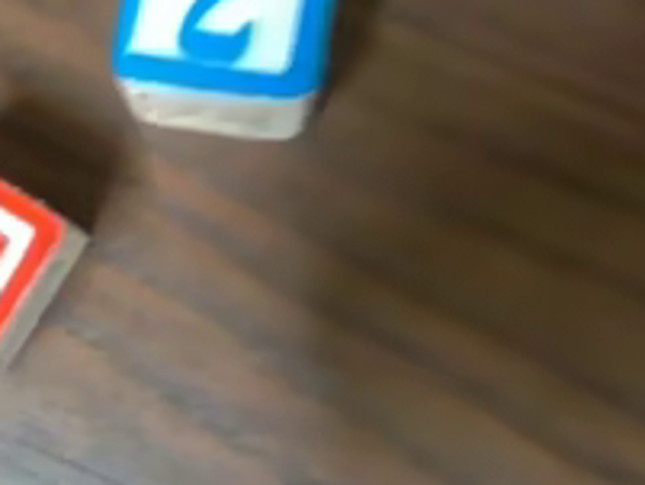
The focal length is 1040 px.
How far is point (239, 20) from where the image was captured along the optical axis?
15.6 centimetres

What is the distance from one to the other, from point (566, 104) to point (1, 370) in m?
0.104

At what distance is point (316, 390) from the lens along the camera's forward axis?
182mm

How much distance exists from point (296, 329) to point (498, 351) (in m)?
0.033

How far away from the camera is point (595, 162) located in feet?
0.620

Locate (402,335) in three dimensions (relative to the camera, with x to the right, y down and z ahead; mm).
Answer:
(12, 16, 184)

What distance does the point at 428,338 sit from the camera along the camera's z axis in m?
0.184

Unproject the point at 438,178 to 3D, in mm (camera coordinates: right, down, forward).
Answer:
(18, -10, 187)

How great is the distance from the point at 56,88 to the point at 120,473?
0.227ft

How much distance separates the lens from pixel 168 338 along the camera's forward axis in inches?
7.10

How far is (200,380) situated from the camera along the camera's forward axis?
0.180 meters

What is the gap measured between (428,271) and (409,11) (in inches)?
1.75

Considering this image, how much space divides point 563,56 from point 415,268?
0.042 meters

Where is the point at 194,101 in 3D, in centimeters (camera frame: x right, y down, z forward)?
(-2.0, -2.2, 16.2)

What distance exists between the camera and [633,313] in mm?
187

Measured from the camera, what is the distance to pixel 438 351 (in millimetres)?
184

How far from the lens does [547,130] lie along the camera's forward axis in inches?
7.44

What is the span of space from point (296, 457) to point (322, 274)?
31mm
